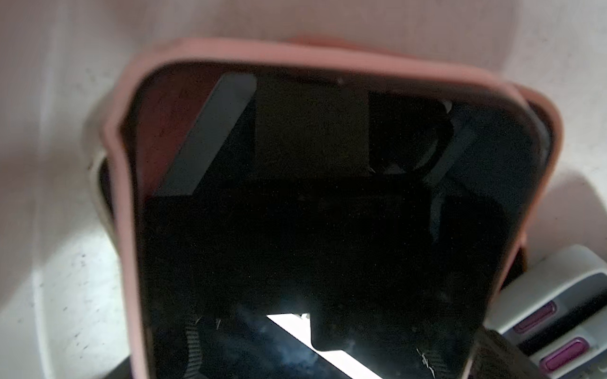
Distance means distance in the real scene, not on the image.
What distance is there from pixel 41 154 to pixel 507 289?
151mm

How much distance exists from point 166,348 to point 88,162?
0.161 ft

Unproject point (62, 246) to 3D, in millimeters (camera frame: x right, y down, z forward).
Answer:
(-72, 16, 101)

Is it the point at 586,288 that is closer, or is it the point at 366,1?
the point at 366,1

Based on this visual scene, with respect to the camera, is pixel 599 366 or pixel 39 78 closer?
pixel 39 78

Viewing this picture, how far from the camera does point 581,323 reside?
0.133 metres

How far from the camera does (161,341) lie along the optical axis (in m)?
0.078

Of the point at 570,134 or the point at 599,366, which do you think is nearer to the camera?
the point at 570,134

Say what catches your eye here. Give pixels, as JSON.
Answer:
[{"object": "pink phone", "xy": [315, 229]}]

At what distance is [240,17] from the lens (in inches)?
2.80

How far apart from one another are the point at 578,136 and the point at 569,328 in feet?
0.277

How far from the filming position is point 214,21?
0.071m

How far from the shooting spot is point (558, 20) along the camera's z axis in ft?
0.255

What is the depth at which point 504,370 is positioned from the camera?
0.260ft

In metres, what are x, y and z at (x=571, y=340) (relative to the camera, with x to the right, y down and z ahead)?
(0.114, 0.060, 0.132)

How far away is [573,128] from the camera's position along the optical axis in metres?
0.098

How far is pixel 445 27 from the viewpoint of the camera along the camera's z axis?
3.01 inches
